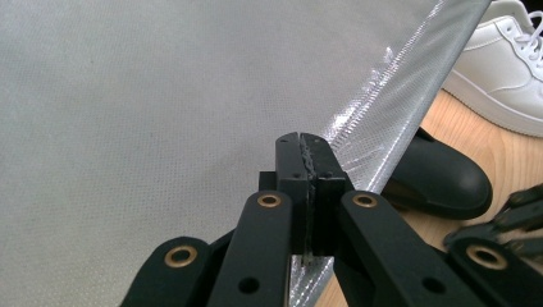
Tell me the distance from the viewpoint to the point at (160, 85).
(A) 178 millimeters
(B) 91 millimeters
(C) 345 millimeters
(A) 178 millimeters
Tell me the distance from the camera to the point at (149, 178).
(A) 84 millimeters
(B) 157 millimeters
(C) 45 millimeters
(B) 157 millimeters
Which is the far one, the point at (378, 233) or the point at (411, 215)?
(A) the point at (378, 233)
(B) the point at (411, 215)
(B) the point at (411, 215)
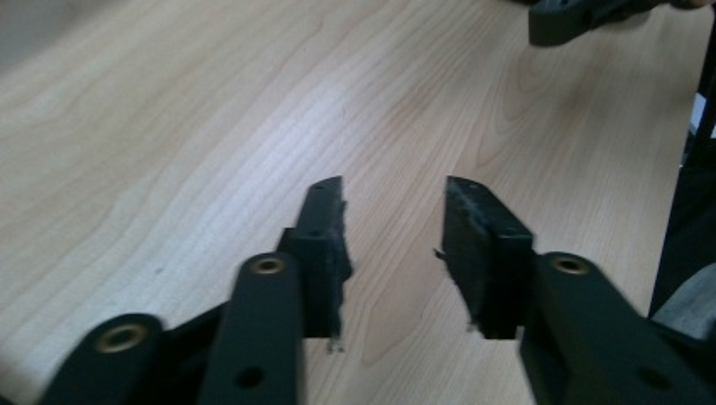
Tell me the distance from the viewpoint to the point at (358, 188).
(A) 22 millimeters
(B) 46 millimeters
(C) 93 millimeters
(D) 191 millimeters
(D) 191 millimeters
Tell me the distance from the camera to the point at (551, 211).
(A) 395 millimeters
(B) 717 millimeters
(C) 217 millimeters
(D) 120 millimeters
(C) 217 millimeters
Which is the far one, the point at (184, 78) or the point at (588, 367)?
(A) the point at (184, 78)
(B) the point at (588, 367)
(A) the point at (184, 78)
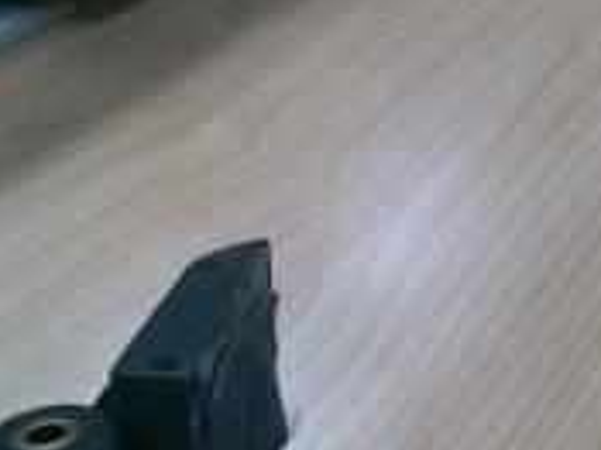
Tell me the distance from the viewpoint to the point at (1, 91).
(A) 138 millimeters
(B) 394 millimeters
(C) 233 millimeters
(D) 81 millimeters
(C) 233 millimeters
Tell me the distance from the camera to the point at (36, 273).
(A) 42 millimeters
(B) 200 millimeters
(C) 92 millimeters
(B) 200 millimeters
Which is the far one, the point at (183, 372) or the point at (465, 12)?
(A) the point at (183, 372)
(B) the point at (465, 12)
(B) the point at (465, 12)
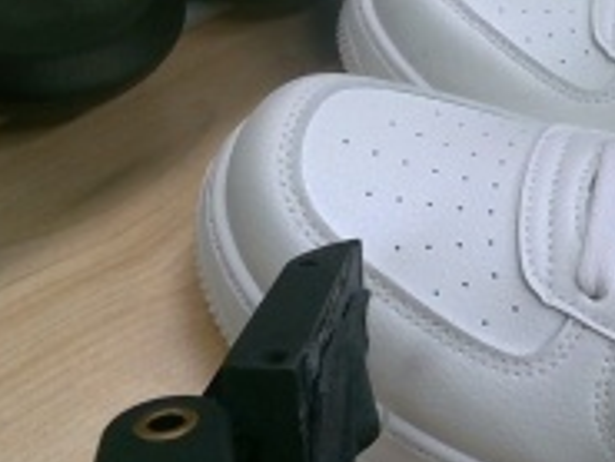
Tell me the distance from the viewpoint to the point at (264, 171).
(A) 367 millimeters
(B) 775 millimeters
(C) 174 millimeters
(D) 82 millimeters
(C) 174 millimeters
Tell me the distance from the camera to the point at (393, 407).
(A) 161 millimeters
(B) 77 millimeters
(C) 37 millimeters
(A) 161 millimeters
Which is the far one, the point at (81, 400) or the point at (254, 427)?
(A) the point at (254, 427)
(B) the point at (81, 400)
(B) the point at (81, 400)
